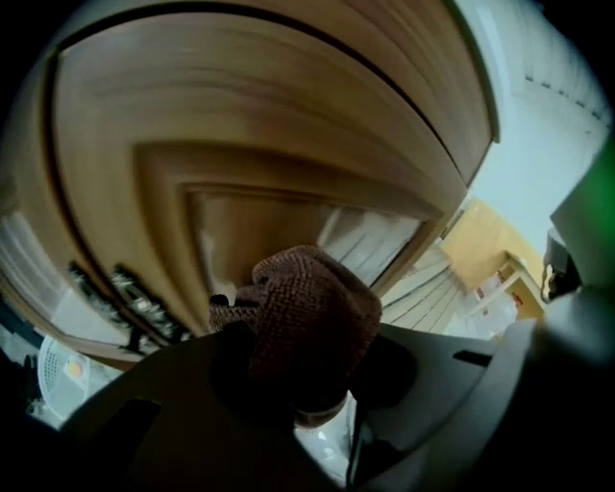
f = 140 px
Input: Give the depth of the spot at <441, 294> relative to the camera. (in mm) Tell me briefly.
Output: Roughly 937 mm.
